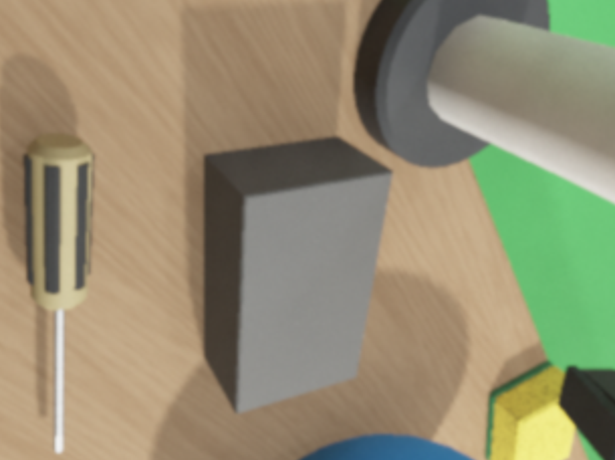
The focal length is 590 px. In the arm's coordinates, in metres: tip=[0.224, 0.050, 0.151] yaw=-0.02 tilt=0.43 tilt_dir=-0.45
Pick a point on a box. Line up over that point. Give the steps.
Box: pixel (289, 265)
Going straight down, the gripper lands at: (74, 117)
Offset right in the image: about 0.067 m
Offset up in the image: about -0.057 m
Image right, in the arm's axes = (cos(yaw), sin(yaw)) = (cos(-0.02), sin(-0.02)) = (1.000, -0.020)
Image up, in the arm's axes = (-sin(yaw), cos(yaw)) = (0.020, 1.000)
Move = offset right * image right + offset up * image up = 0.067 * (1.000, -0.020) + (-0.057) * (0.020, 1.000) = (0.066, -0.058) m
New position = tip + move = (0.224, 0.050) + (0.066, -0.058) = (0.290, -0.008) m
Length of the move = sqrt(0.066^2 + (-0.058)^2) = 0.088 m
Lined up before moving (within 0.02 m)? 0.088 >= 0.02, so no
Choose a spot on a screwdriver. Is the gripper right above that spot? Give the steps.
Screwdriver: pixel (57, 239)
Going straight down, the gripper lands at: (74, 117)
Offset right in the image: about -0.015 m
Offset up in the image: about -0.034 m
Image right, in the arm's axes = (cos(yaw), sin(yaw)) = (cos(-0.02), sin(-0.02)) = (1.000, -0.020)
Image up, in the arm's axes = (-sin(yaw), cos(yaw)) = (0.020, 1.000)
Move = offset right * image right + offset up * image up = -0.015 * (1.000, -0.020) + (-0.034) * (0.020, 1.000) = (-0.016, -0.034) m
New position = tip + move = (0.224, 0.050) + (-0.016, -0.034) = (0.208, 0.016) m
Length of the move = sqrt((-0.016)^2 + (-0.034)^2) = 0.038 m
Lined up (within 0.02 m)? 0.038 >= 0.02, so no
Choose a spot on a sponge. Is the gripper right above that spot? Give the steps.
Sponge: pixel (527, 424)
Going straight down, the gripper lands at: (74, 117)
Offset right in the image: about 0.265 m
Offset up in the image: about -0.250 m
Image right, in the arm's axes = (cos(yaw), sin(yaw)) = (cos(-0.02), sin(-0.02)) = (1.000, -0.020)
Image up, in the arm's axes = (-sin(yaw), cos(yaw)) = (0.020, 1.000)
Move = offset right * image right + offset up * image up = 0.265 * (1.000, -0.020) + (-0.250) * (0.020, 1.000) = (0.260, -0.255) m
New position = tip + move = (0.224, 0.050) + (0.260, -0.255) = (0.484, -0.205) m
Length of the move = sqrt(0.260^2 + (-0.255)^2) = 0.364 m
Lined up (within 0.02 m)? 0.364 >= 0.02, so no
